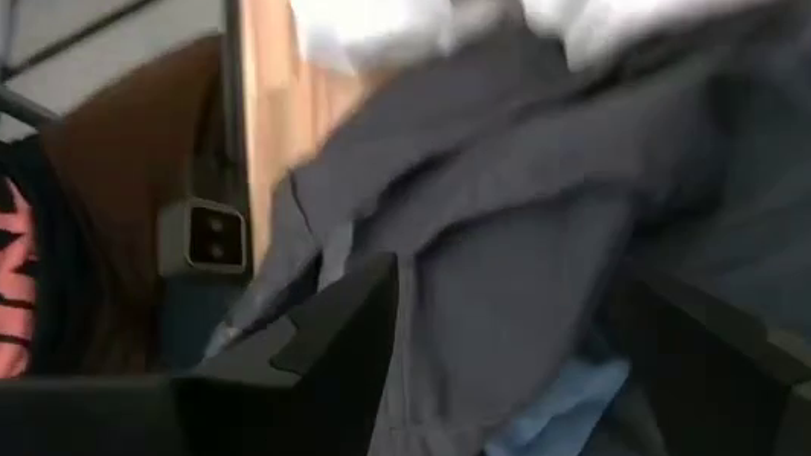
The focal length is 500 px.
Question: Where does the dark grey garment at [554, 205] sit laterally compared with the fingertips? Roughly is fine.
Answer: Estimate: 2 centimetres right.

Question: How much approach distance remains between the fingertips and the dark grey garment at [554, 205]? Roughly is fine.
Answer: 6 centimetres in the pointing direction.

